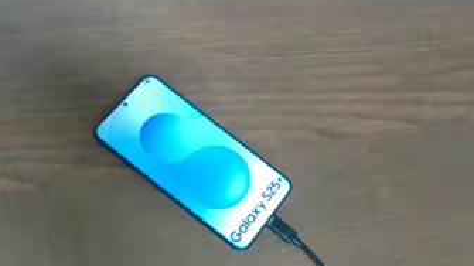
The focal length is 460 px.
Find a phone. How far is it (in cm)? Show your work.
Pixel: (163, 136)
Edges: (120, 103), (268, 219)
Size in the image = √((268 - 120)² + (219 - 103)²) = 188 px
Actual size ≈ 15.4 cm
Depth = focal length × actual size / size in the image = 460 × 15.4 / 188 = 37.7 cm
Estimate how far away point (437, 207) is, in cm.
41.2
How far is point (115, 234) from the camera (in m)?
0.356
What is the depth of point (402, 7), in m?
0.476
